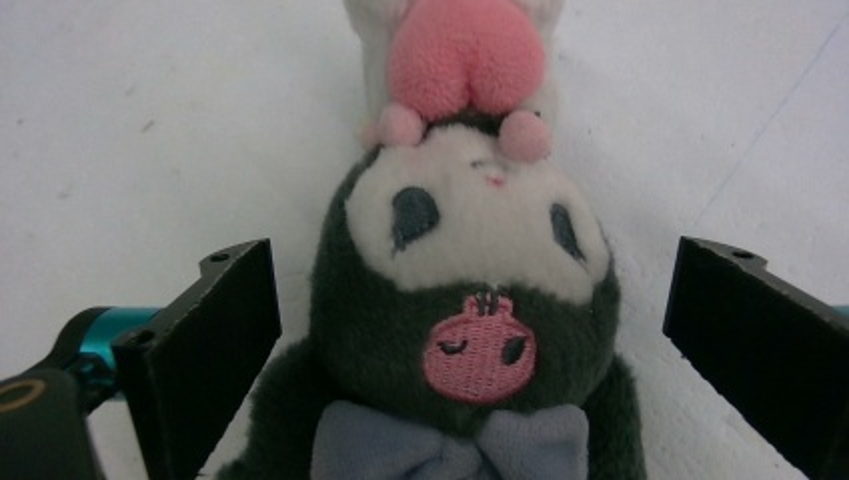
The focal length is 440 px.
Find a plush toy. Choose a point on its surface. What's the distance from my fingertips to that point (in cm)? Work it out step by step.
Where the fingertips would meet: pixel (458, 265), depth ~ 11.2 cm
Plush toy: pixel (455, 53), depth ~ 7.5 cm
Ahead = object depth - fingertip depth = 7.5 - 11.2 = -3.7 cm
Right of the fingertips ~ -0.3 cm
Down from the fingertips ~ -3.9 cm
Distance = sqrt(ahead**2 + right**2 + down**2) = sqrt((-3.7)**2 + (-0.3)**2 + (-3.9)**2) = 5.4 cm
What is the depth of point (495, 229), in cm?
6.9
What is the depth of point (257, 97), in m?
0.135
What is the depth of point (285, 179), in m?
0.128
